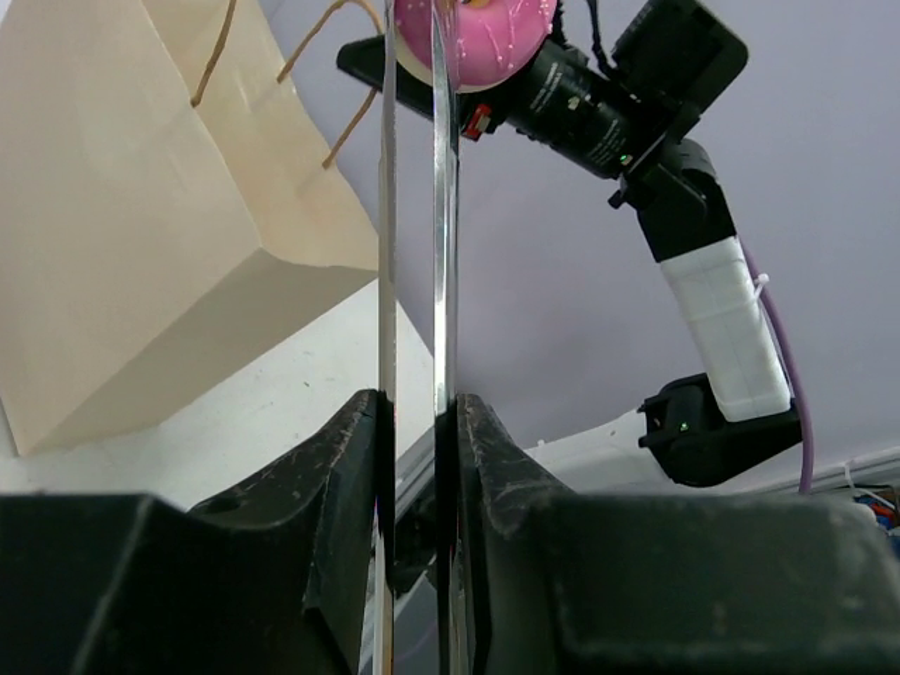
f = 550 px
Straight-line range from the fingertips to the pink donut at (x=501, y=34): 241mm.
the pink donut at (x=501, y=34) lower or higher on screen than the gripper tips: Higher.
